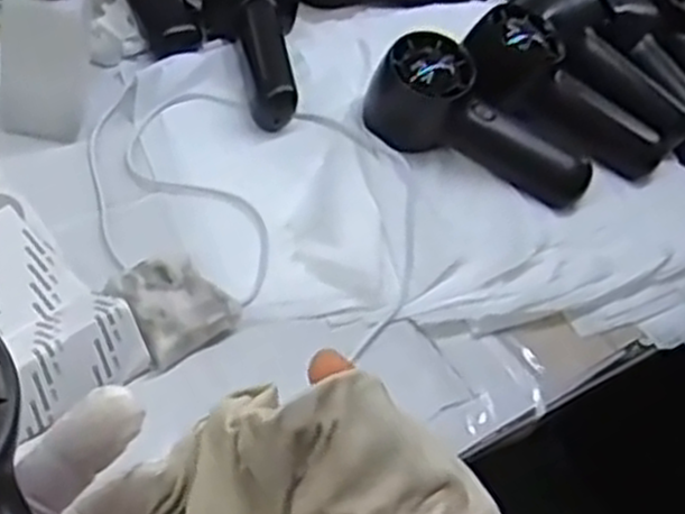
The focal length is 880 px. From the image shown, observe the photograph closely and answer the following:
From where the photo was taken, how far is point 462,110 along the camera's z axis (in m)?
0.608

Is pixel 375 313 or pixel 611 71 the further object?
pixel 611 71

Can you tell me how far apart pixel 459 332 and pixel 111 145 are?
25.0 centimetres

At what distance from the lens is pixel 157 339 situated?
1.529 ft

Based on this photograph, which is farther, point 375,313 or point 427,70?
point 427,70

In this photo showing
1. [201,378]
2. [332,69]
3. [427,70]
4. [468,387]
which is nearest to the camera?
[201,378]

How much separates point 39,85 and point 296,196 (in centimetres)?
17.9

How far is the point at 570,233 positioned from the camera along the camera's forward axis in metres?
0.603

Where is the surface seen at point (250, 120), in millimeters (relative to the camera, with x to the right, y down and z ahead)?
(-65, -95, 613)

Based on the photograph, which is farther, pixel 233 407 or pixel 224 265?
pixel 224 265

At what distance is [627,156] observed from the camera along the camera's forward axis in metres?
0.655

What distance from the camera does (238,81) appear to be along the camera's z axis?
63.4 cm

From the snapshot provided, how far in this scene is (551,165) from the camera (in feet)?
2.005

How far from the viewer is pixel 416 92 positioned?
588 mm

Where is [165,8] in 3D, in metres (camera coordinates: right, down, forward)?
(-0.134, -0.189, 0.654)

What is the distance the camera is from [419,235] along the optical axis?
57.3 cm

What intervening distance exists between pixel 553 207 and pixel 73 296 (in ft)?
1.044

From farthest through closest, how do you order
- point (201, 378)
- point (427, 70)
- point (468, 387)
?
point (427, 70)
point (468, 387)
point (201, 378)

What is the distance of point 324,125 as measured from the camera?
2.020 feet

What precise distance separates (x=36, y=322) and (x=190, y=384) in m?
0.090

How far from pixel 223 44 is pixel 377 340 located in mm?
268

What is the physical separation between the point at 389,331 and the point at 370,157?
0.133 m

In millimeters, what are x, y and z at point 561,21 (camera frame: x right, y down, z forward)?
(150, -167, 666)
